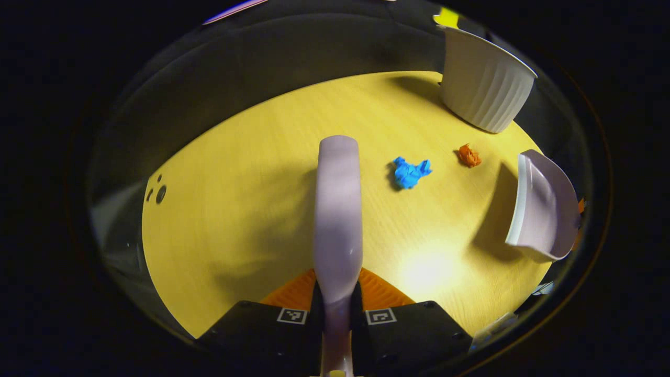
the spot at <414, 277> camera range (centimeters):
14.3
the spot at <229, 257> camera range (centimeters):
16.9
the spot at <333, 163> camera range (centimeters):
12.7
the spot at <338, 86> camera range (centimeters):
29.7
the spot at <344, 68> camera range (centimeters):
28.5
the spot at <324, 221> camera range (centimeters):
10.4
